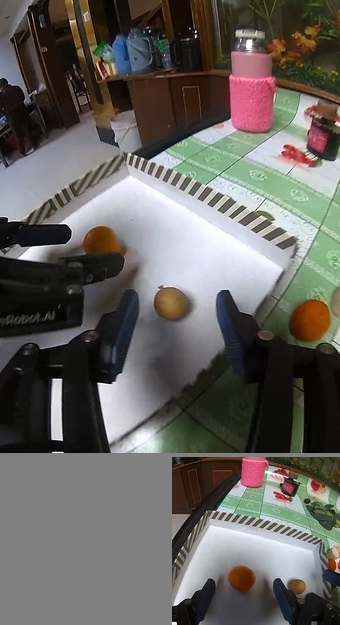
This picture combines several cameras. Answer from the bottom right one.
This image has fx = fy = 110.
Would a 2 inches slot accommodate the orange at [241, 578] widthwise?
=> Yes
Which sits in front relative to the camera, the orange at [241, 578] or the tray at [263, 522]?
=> orange
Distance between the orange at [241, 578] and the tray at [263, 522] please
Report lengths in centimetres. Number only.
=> 10.2
